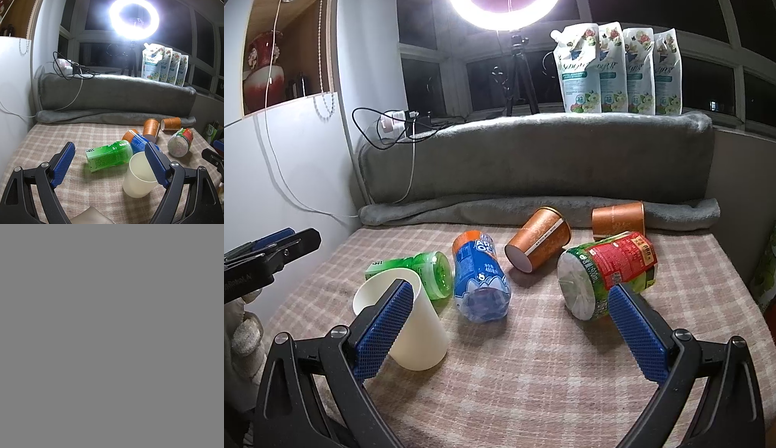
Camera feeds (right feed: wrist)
Which one is closer to the lens, the blue bottle at (481,281) or the grey blanket at (538,157), in this image? Reply in plain English. Comparing how far the blue bottle at (481,281) and the grey blanket at (538,157) are from the camera, the nearer is the blue bottle.
Which one is closer to the lens, the spot at (602,92) or the plaid tablecloth at (547,376), in this image? Reply in plain English. Comparing how far the spot at (602,92) and the plaid tablecloth at (547,376) are from the camera, the nearer is the plaid tablecloth at (547,376).
Which one is closer to the lens, the spot at (581,212) or the spot at (422,90), in this image? Reply in plain English. Comparing how far the spot at (581,212) and the spot at (422,90) are from the camera, the nearer is the spot at (581,212).
Which one is closer to the lens, the spot at (328,260) or the spot at (693,103), in this image? Reply in plain English. Comparing how far the spot at (328,260) and the spot at (693,103) are from the camera, the nearer is the spot at (328,260).
Which one is closer to the lens, the spot at (333,176) or the spot at (560,51), in this image? Reply in plain English. Comparing how far the spot at (333,176) and the spot at (560,51) are from the camera, the nearer is the spot at (560,51).
Can you estimate how far the blue bottle at (481,281) is from the grey blanket at (538,157), in cm? Reply in plain English. In the real scene, the grey blanket at (538,157) and the blue bottle at (481,281) are separated by 27 centimeters, point to point.
